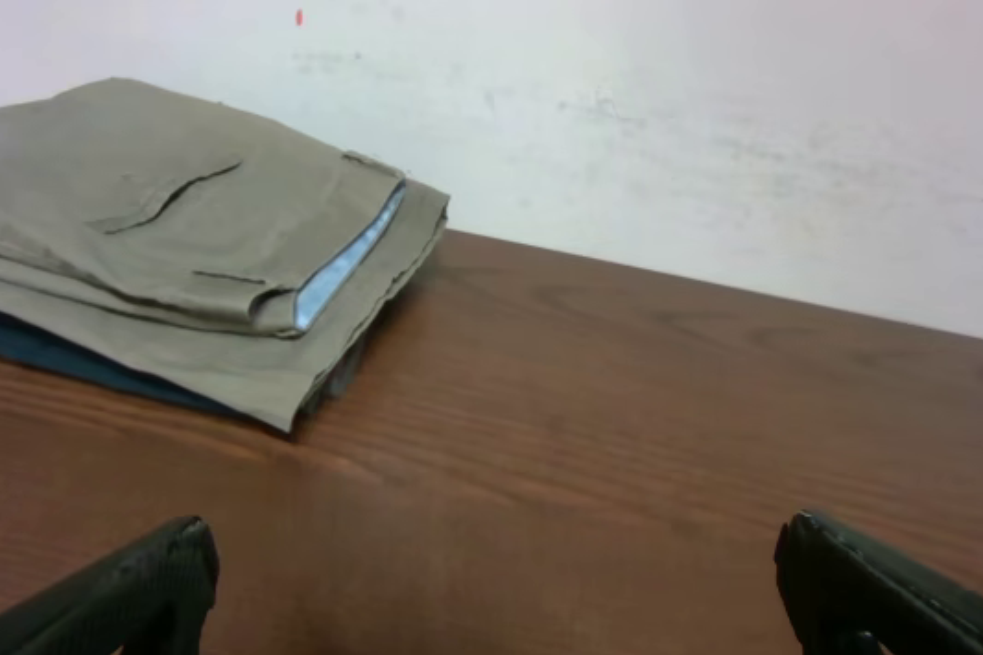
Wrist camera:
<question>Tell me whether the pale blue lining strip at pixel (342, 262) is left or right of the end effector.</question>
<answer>left</answer>
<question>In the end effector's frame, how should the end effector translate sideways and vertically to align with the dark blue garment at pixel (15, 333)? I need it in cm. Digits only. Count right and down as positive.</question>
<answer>-26, 7</answer>
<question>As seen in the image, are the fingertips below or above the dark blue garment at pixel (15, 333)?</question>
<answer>below</answer>
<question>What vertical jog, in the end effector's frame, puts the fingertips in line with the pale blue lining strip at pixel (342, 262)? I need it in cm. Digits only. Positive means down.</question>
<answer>5</answer>
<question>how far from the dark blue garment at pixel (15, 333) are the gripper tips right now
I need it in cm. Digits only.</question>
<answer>34</answer>
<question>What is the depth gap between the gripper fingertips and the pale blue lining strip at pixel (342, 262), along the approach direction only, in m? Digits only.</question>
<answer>0.29</answer>
